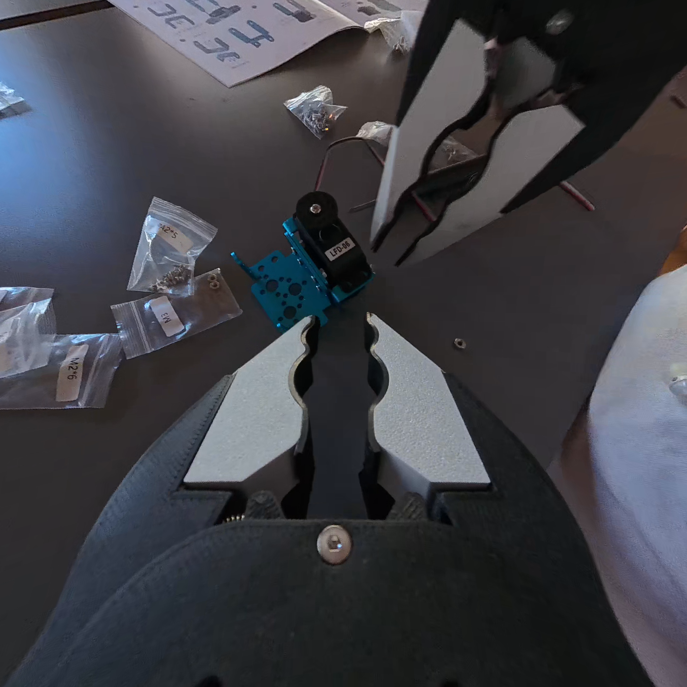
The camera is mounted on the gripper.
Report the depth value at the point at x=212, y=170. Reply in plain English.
Measured from the camera, the point at x=212, y=170 is 0.225 m away.
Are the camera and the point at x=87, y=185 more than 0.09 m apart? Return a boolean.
True
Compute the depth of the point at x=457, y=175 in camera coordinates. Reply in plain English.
As far as I can tell, the point at x=457, y=175 is 0.239 m from the camera.
